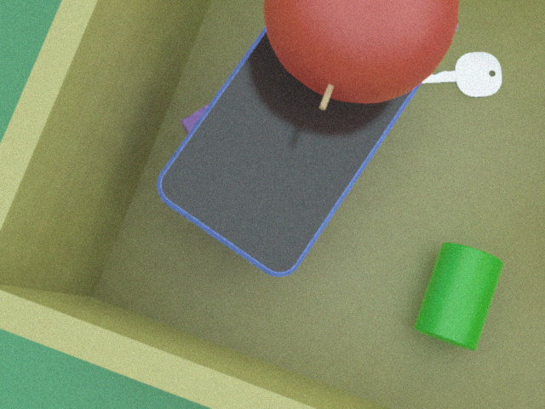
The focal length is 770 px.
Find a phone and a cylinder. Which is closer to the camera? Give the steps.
Phone: at (272, 161), depth: about 34.6 cm
Cylinder: at (459, 295), depth: about 38.5 cm
Compare the depths: 34.6 < 38.5
Closer to the camera: phone
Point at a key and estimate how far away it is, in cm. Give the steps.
Position in the image: (473, 75)
Edges: (461, 56), (461, 93)
Apparent size = 93 - 56 = 37 px
True size: about 2.1 cm
Depth = focal length * true size / apparent size = 770 * 2.1 / 37 = 43.7 cm
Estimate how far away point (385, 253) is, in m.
0.420
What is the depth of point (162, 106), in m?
0.415
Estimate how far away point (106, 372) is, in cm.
41.5
